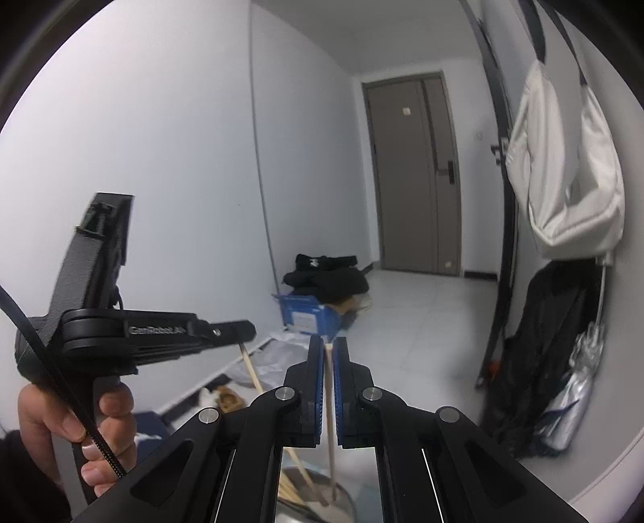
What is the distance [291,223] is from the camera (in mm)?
1502

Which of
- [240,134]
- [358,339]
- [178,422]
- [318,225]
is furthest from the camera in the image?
[318,225]

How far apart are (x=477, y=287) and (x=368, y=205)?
4.367ft

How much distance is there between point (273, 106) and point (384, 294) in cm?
164.3

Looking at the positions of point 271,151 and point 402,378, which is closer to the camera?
point 402,378

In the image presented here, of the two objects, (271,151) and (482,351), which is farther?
(271,151)

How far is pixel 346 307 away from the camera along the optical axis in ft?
4.559

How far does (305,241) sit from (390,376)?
39.27 inches

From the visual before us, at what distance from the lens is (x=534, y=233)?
0.245m

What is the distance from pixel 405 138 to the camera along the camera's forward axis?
2016 mm

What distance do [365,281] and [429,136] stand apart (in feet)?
4.971

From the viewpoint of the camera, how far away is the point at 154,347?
0.097 m

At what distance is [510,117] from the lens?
1.779ft

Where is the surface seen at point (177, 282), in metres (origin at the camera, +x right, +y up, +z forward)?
(-0.642, -0.013, 0.910)

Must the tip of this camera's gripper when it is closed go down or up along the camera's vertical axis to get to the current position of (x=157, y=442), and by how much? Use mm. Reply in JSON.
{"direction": "down", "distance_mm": 550}

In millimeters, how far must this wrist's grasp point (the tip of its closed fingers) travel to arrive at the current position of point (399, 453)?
79

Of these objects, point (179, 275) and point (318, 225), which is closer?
point (179, 275)

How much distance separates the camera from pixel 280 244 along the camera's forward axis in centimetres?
143.2

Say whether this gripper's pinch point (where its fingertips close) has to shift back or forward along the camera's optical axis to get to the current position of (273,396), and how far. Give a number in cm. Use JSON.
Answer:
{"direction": "back", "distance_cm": 5.2}

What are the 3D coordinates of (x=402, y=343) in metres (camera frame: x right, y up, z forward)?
(0.417, -0.372, 1.355)

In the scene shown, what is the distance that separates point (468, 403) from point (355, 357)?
25.67 inches

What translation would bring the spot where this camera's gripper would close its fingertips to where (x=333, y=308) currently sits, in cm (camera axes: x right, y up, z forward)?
(2.1, -12.1, 120.4)

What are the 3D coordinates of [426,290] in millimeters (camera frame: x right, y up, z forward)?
(821, -98, 1999)

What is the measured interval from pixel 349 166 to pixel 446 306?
1.441m

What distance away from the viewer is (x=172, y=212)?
84.9 cm

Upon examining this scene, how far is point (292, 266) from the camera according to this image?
5.060 ft

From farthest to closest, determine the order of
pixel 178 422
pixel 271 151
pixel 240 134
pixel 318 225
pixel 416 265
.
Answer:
pixel 416 265 > pixel 318 225 > pixel 271 151 > pixel 240 134 > pixel 178 422
